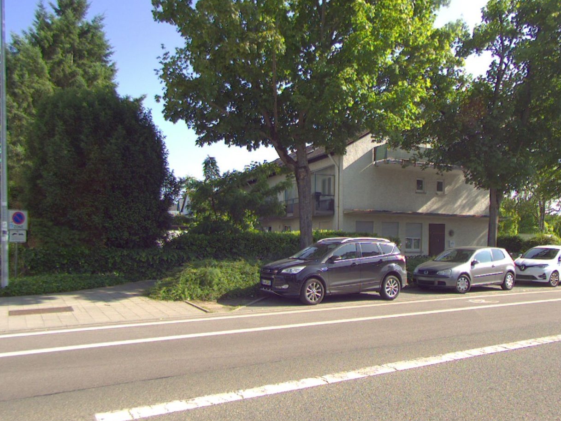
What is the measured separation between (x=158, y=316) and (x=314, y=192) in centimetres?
1887

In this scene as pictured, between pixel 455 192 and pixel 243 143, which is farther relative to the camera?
pixel 455 192

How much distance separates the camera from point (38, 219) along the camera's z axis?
14320 millimetres

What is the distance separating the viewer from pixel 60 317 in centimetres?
876

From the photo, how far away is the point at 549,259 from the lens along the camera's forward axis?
17765 millimetres

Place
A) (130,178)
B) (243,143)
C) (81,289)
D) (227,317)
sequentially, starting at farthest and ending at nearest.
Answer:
(243,143)
(130,178)
(81,289)
(227,317)

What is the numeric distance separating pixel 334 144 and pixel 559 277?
11577mm

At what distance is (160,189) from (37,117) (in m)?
4.46

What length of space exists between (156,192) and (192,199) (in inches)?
77.7

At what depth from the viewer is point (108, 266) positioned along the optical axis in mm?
15188

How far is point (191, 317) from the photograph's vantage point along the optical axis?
29.6 feet

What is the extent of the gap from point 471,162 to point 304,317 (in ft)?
42.7

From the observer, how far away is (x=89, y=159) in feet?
45.7

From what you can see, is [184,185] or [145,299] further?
[184,185]

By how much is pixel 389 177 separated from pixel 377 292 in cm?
1541

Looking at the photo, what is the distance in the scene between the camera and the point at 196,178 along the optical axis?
17320 millimetres

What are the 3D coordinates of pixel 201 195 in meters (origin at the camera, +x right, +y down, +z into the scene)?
(-3.32, -0.59, 19.06)

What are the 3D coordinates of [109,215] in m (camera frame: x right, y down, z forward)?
(-5.81, 0.16, 15.48)

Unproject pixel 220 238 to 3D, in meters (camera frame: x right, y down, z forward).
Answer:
(-2.31, 1.04, 17.50)

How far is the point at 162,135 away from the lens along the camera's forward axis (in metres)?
17.6

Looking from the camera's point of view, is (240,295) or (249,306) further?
(240,295)

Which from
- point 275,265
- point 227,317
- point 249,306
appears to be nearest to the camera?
point 227,317

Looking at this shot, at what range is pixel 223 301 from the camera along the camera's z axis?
1109 cm
